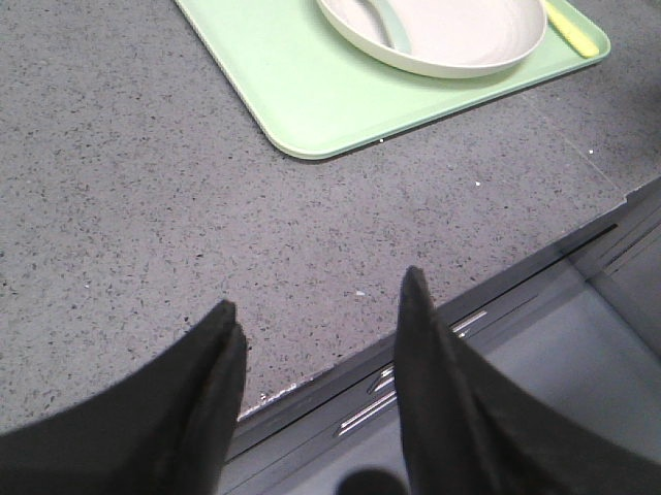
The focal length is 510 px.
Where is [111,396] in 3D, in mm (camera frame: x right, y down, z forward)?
(-33, 26, 77)

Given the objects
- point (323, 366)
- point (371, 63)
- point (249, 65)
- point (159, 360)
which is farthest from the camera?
point (371, 63)

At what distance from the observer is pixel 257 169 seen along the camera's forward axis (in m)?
0.356

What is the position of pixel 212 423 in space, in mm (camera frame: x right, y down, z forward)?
(-22, 36, 93)

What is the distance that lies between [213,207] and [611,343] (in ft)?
3.509

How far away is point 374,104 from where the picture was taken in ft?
1.341

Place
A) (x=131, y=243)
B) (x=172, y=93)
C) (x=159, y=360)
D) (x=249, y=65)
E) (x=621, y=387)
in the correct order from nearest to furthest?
(x=159, y=360) → (x=131, y=243) → (x=172, y=93) → (x=249, y=65) → (x=621, y=387)

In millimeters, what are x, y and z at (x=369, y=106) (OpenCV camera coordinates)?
(30, -95, 406)

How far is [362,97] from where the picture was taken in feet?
1.348

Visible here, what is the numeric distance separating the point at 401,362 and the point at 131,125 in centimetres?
30.4

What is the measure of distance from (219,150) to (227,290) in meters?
0.110

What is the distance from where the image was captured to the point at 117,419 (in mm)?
71

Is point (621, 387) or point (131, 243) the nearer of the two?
point (131, 243)

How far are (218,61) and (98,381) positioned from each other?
0.819 ft

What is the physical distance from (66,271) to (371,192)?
0.199 metres

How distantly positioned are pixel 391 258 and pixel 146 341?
0.157 meters

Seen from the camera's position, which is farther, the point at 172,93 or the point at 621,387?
the point at 621,387

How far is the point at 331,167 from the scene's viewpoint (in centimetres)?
36.7

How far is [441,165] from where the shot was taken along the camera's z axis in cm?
38.7

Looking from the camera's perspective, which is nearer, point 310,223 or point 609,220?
point 310,223

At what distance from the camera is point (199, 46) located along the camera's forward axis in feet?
1.366

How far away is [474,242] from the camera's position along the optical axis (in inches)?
13.84

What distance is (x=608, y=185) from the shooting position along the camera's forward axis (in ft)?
1.330
